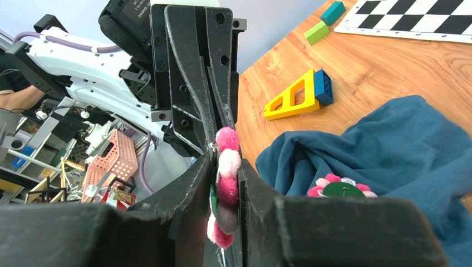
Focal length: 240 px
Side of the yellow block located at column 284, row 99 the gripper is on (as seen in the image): left
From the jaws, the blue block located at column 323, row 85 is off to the right as seen in the photo.
